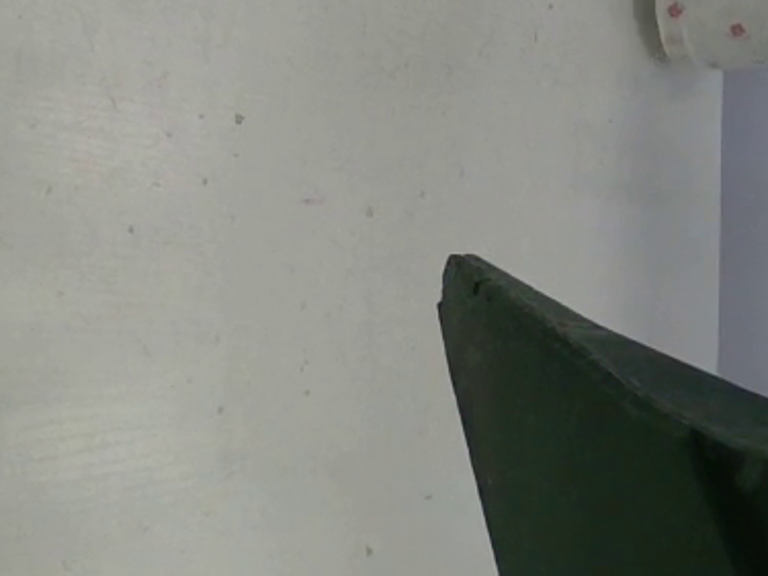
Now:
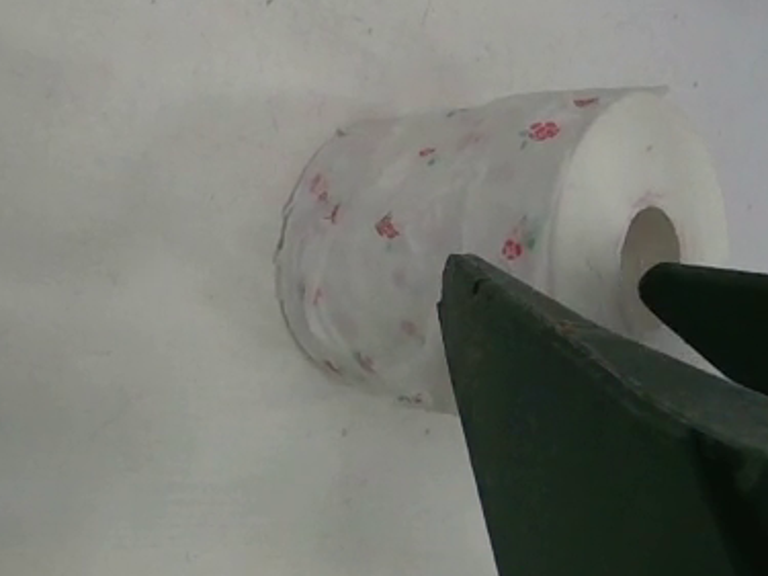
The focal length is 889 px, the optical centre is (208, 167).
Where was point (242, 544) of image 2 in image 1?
[123, 540]
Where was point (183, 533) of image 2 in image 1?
[57, 542]
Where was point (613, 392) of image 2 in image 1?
on the gripper
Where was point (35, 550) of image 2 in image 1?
out of view
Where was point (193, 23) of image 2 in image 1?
[9, 5]
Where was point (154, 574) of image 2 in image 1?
out of view
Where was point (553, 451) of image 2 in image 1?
on the gripper
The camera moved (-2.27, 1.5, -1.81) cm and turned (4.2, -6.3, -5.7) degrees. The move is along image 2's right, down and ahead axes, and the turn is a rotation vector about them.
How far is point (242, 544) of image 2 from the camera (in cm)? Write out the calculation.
Match in image 1: (123, 540)
Lens distortion: small
With the camera's turn undone = (123, 540) rotated by (-4.2, 6.3, 5.7) degrees = (179, 610)
Parallax in y = 610 - 544 = 66 px
Pixels from centre = 610 - 167 = 443 px
Depth = (focal length * move down - pixels from centre * move ahead) / parallax = (889 * 1.5 - 443 * (-1.81)) / 66 = (1333.5 - (-801.83)) / 66 = 2135.33 / 66 = 32.4 cm
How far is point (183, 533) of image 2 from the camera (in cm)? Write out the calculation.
Match in image 1: (57, 542)
Lens distortion: small
With the camera's turn undone = (57, 542) rotated by (-4.2, 6.3, 5.7) degrees = (112, 602)
Parallax in x = 112 - 183 = -71 px
Pixels from centre = 112 - 208 = -96 px
Depth = (focal length * move right - pixels from centre * move ahead) / parallax = (889 * (-2.27) - (-96) * (-1.81)) / (-71) = (-2018.03 - 173.76) / (-71) = -2191.79 / (-71) = 30.9 cm
